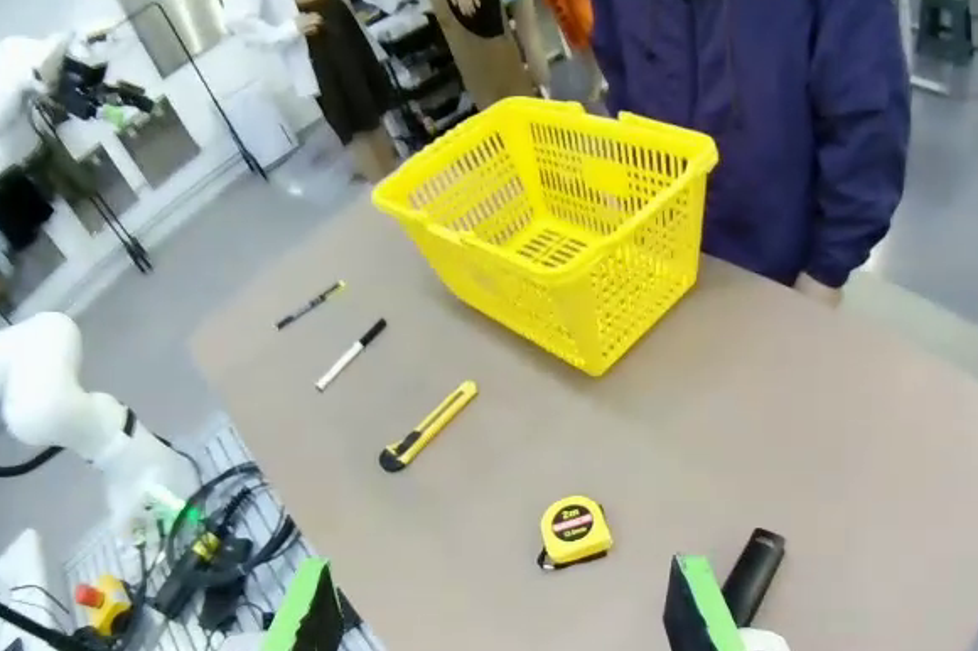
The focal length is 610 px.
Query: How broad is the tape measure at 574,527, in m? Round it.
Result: Just about 0.06 m.
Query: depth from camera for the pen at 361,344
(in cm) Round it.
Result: Close to 85 cm.
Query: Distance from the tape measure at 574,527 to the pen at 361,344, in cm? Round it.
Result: Approximately 44 cm.
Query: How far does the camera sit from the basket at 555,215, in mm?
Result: The camera is 866 mm from the basket at 555,215.
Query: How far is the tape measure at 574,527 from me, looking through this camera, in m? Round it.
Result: Roughly 0.55 m.
